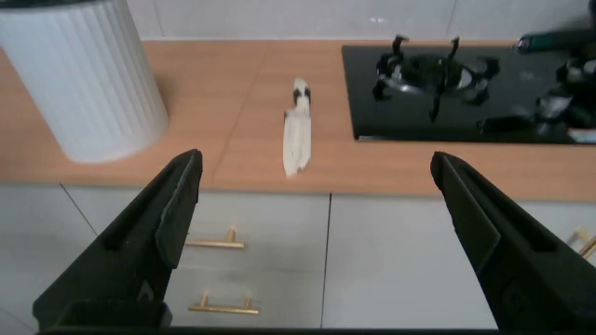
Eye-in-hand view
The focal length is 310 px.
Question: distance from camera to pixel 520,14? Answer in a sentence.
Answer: Pixel 520,14 sits 80.8 centimeters from the camera.

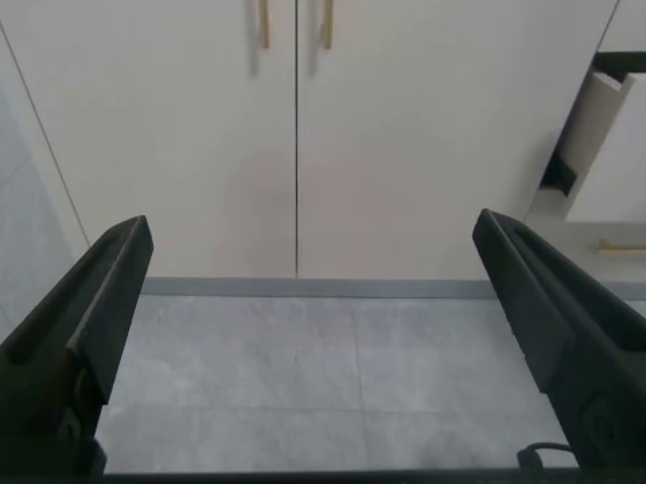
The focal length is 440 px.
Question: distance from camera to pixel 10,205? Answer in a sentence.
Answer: Pixel 10,205 sits 64.7 centimeters from the camera.

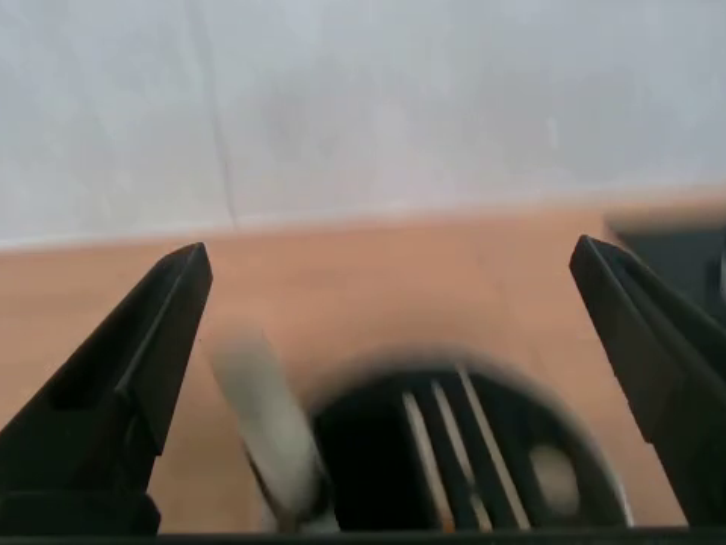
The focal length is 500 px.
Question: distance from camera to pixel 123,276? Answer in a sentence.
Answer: Pixel 123,276 sits 57.6 centimeters from the camera.

